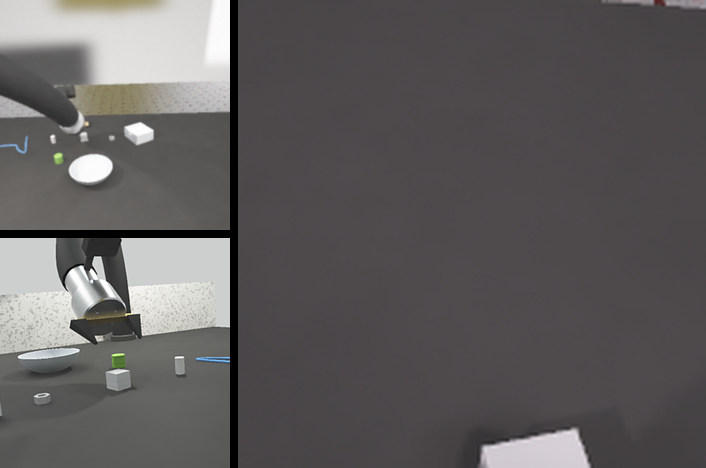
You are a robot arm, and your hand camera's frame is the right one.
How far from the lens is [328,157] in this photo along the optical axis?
30.1 cm

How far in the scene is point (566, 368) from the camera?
249 millimetres

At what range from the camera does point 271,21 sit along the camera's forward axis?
357 millimetres

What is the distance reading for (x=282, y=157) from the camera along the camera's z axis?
300 millimetres

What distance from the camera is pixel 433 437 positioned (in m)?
0.232

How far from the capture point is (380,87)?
0.330 metres

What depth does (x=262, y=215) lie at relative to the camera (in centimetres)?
28.0
